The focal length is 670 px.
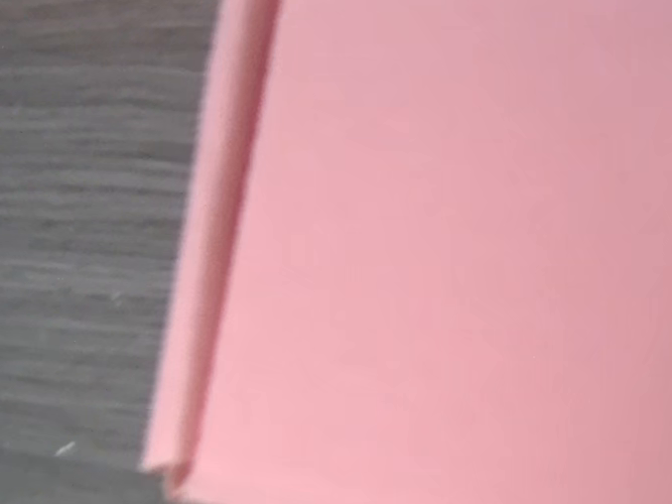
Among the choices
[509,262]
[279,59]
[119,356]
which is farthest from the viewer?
[119,356]

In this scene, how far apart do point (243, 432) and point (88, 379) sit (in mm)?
80

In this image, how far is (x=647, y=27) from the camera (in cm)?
8.0

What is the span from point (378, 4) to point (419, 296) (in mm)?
37

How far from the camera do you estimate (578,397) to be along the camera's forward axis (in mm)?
69

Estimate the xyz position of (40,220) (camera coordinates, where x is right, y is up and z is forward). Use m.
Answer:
(-0.065, 0.004, 0.171)

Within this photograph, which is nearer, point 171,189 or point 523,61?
point 523,61

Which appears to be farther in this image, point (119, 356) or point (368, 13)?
point (119, 356)

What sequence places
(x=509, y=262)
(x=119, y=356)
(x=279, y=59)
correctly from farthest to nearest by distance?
(x=119, y=356)
(x=279, y=59)
(x=509, y=262)

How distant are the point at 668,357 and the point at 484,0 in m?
0.05

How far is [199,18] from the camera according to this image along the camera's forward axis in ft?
0.55

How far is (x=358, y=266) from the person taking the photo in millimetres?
84

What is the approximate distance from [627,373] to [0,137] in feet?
0.53

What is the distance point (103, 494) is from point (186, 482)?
0.220 feet

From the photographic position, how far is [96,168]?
168 millimetres

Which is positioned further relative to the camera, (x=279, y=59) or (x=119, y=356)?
(x=119, y=356)

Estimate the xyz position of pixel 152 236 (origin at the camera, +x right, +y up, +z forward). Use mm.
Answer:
(-38, 1, 156)

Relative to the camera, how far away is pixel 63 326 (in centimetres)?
15.9

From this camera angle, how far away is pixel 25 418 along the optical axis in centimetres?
15.7

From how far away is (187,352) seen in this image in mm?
89

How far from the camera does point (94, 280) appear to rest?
15.9cm

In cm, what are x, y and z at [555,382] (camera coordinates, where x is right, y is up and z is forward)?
(2.4, -1.4, 7.1)
